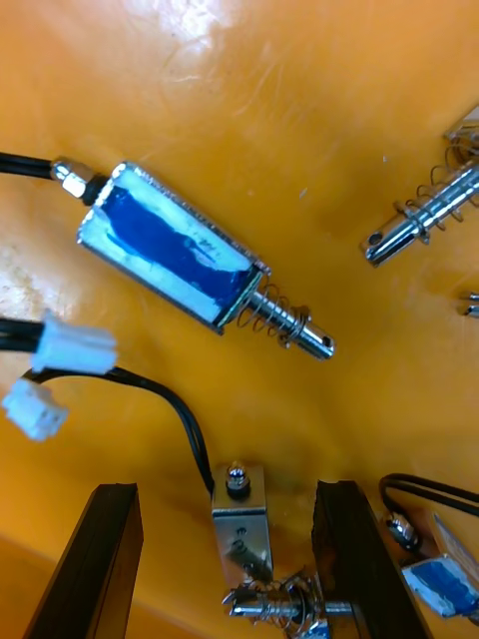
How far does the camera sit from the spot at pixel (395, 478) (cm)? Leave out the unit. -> 8.8
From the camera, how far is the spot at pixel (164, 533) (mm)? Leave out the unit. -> 119
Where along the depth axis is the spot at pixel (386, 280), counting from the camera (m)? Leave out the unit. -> 0.081
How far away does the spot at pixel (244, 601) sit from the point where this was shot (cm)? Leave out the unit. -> 9.8
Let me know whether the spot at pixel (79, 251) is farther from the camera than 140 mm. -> no
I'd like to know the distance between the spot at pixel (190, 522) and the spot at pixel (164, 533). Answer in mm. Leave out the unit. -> 10
